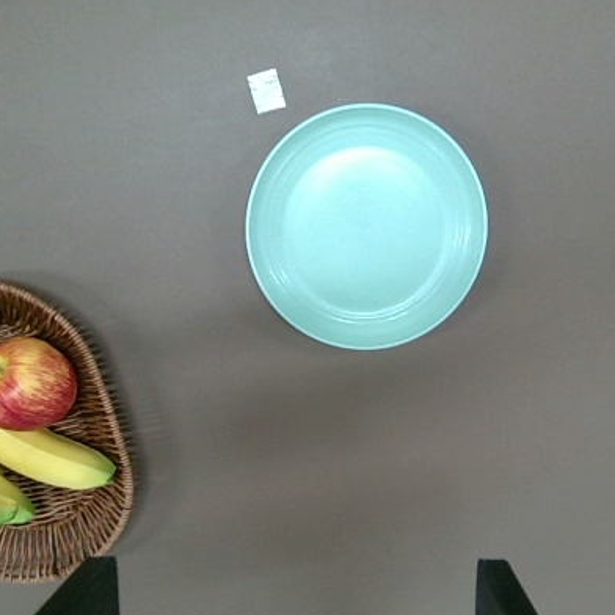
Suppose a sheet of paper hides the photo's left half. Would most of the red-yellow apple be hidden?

yes

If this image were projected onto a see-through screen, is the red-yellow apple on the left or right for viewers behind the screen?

right

